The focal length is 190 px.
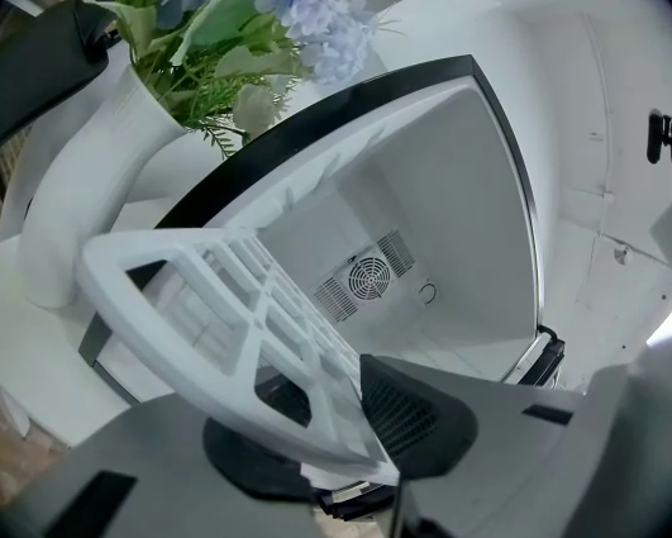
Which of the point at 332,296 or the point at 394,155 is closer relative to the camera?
the point at 394,155

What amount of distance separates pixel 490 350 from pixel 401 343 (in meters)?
0.176

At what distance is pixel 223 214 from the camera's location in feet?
0.297

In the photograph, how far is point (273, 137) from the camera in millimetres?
86

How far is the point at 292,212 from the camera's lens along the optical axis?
0.970ft

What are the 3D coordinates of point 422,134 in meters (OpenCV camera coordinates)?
(0.099, -0.154, 0.181)

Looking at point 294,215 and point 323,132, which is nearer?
point 323,132

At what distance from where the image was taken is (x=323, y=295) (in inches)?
13.53

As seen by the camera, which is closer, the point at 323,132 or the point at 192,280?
the point at 192,280

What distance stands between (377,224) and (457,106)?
21.7 centimetres

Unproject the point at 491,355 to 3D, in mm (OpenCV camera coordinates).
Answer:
(256, 143, 249)

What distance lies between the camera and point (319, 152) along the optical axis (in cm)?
9.4

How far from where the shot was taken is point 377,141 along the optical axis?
0.454 feet

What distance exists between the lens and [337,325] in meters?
0.366

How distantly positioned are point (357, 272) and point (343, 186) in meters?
0.151

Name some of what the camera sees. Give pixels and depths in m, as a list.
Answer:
- shelf (234, 323): 0.064 m

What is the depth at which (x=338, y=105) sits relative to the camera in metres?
0.088

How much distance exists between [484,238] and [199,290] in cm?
29.2
